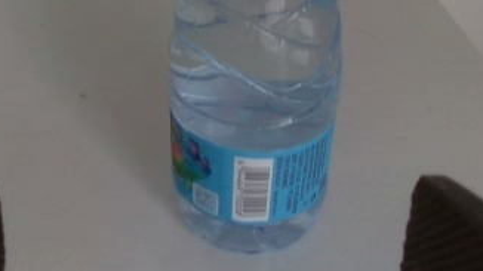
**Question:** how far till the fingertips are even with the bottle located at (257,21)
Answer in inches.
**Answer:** 4.0 inches

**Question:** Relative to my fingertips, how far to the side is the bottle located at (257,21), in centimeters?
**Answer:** right 2.2 centimeters

